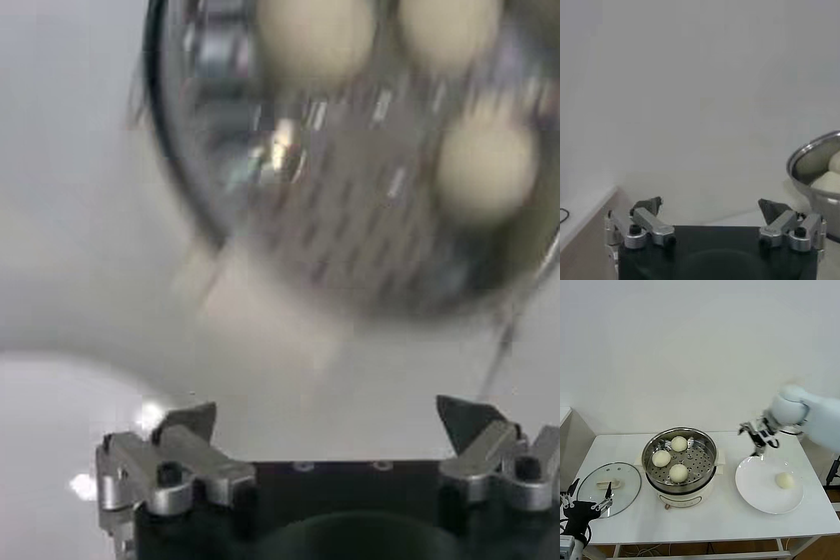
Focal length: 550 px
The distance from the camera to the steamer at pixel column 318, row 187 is 35 cm.
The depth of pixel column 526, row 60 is 39 cm.
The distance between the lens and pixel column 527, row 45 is 39 cm.
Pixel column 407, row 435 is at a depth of 55 cm.
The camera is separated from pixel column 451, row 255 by 38 cm.
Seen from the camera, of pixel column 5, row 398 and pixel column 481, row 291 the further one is pixel column 5, row 398.
